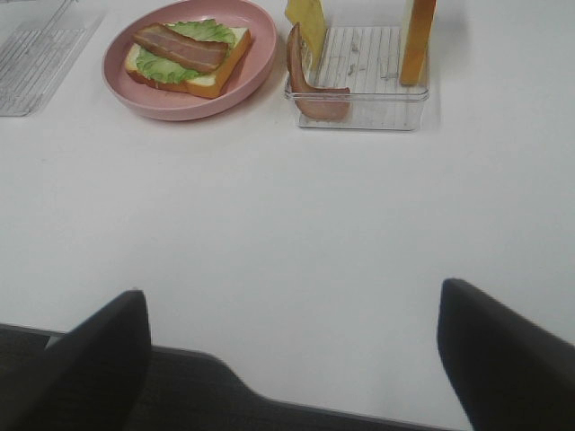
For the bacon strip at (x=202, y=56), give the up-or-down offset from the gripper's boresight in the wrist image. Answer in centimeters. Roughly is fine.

4 cm up

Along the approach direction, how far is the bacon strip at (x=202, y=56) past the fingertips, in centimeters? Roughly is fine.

42 cm

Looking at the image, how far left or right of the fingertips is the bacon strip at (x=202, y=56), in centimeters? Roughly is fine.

9 cm to the left

